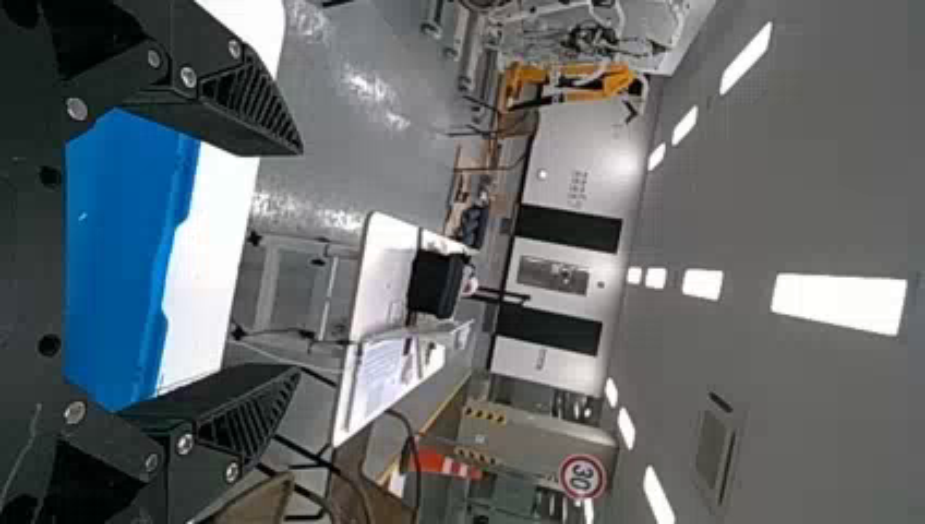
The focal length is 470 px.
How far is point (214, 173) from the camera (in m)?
0.545
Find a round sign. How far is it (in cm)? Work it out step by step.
Position in the image: (583, 474)
Opposite edges: (559, 477), (605, 477)
Size in the image = 605 - 559 = 46 px
Real size ~ 47.1 cm
Depth = focal length * real size / size in the image = 470 * 47.1 / 46 = 481.2 cm
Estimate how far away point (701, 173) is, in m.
5.670
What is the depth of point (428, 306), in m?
1.521
